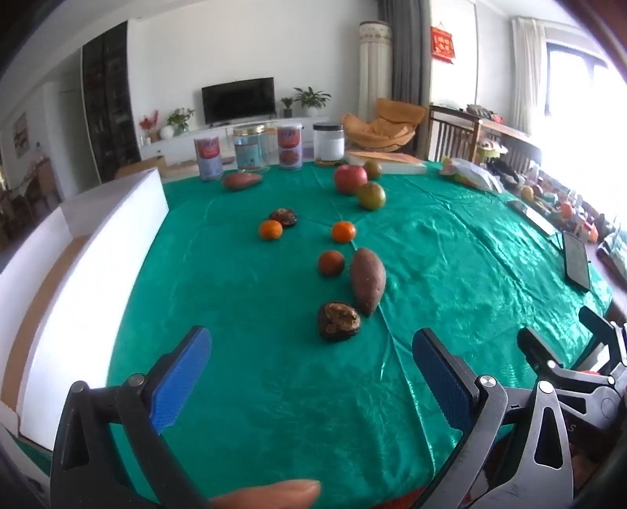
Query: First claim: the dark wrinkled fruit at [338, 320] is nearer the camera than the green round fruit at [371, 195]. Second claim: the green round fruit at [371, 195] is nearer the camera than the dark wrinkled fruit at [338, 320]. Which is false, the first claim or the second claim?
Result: the second claim
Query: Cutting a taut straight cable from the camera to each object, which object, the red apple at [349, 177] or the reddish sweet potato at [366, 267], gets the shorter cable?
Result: the reddish sweet potato
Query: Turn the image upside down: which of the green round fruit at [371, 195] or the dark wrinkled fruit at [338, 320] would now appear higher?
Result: the dark wrinkled fruit
